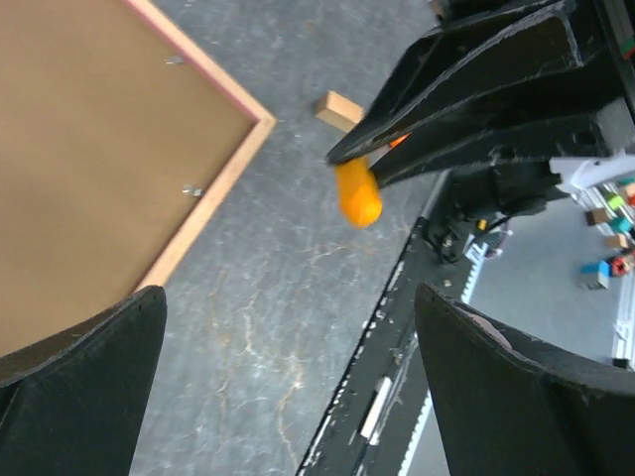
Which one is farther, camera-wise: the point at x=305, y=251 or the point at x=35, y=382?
The point at x=305, y=251.

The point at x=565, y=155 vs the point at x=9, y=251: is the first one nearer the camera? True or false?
True.

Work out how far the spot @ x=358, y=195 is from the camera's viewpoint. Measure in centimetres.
18.5 centimeters.

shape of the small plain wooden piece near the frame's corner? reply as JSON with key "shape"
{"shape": "rectangular block"}

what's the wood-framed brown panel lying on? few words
grey marbled surface

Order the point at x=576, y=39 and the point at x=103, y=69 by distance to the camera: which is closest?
The point at x=576, y=39.

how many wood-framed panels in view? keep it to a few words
one panel

